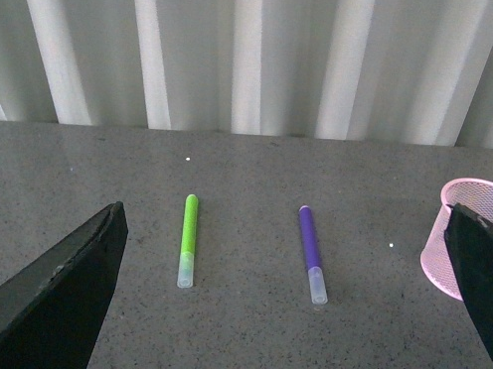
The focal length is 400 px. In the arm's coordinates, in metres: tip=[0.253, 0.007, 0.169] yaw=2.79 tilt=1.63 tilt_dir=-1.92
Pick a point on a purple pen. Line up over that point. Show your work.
Purple pen: pixel (311, 254)
Where the gripper would land: below the picture
Offset right in the picture ≈ 0.072 m
Offset up in the picture ≈ 0.259 m
Picture right, in the arm's axes = (cos(yaw), sin(yaw)) = (cos(2.79), sin(2.79)) = (-0.939, 0.344)
Picture up, in the arm's axes = (-sin(yaw), cos(yaw)) = (-0.344, -0.939)
Move = offset right × picture right + offset up × picture up = 0.072 × (-0.939, 0.344) + 0.259 × (-0.344, -0.939) = (-0.157, -0.218) m
Target = tip + move = (0.253, 0.007) + (-0.157, -0.218) = (0.096, -0.211) m
Length of the move = √((-0.157)² + (-0.218)²) = 0.269 m
Lined up before moving (within 0.02 m)? 0.269 ≥ 0.02, so no
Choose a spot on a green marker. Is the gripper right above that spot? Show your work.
Green marker: pixel (188, 235)
Where the gripper would land: below the picture
Offset right in the picture ≈ -0.068 m
Offset up in the picture ≈ 0.280 m
Picture right, in the arm's axes = (cos(yaw), sin(yaw)) = (cos(2.79), sin(2.79)) = (-0.939, 0.344)
Picture up, in the arm's axes = (-sin(yaw), cos(yaw)) = (-0.344, -0.939)
Move = offset right × picture right + offset up × picture up = -0.068 × (-0.939, 0.344) + 0.280 × (-0.344, -0.939) = (-0.032, -0.286) m
Target = tip + move = (0.253, 0.007) + (-0.032, -0.286) = (0.221, -0.279) m
Length of the move = √((-0.032)² + (-0.286)²) = 0.288 m
Lined up (within 0.02 m)? 0.288 ≥ 0.02, so no
